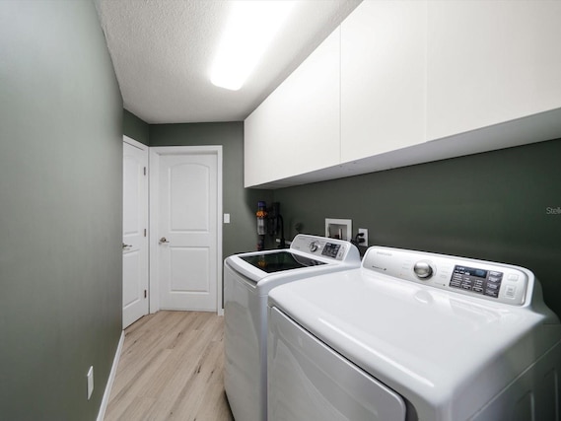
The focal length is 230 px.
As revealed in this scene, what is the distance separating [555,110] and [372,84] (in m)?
0.55

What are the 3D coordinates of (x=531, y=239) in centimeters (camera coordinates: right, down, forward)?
(94, 11, 92)

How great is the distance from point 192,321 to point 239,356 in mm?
1673

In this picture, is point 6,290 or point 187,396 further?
point 187,396

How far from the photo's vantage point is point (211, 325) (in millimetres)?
2528

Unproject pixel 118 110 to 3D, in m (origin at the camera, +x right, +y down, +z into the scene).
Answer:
(-1.46, -0.89, 1.95)

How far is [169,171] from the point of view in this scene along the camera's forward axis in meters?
2.82

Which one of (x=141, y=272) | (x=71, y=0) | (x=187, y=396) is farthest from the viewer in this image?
(x=141, y=272)

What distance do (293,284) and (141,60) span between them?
6.29 ft

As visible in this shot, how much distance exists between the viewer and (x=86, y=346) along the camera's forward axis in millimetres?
1148

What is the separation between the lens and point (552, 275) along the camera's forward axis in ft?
2.86

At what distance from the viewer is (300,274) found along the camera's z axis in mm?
1086

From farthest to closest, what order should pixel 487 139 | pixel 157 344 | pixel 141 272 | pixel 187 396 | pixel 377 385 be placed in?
1. pixel 141 272
2. pixel 157 344
3. pixel 187 396
4. pixel 487 139
5. pixel 377 385

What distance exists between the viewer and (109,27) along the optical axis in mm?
1352

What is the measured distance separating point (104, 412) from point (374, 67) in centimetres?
245

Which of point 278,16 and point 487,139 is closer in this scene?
point 487,139

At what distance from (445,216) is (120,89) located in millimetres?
2666

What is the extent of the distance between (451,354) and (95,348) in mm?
1750

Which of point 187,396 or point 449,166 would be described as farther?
point 187,396

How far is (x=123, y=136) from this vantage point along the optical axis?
7.46 ft

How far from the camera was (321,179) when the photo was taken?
1844mm

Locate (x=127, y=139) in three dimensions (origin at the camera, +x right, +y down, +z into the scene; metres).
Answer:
(-1.64, -0.76, 2.32)

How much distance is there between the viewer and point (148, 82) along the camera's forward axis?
188cm
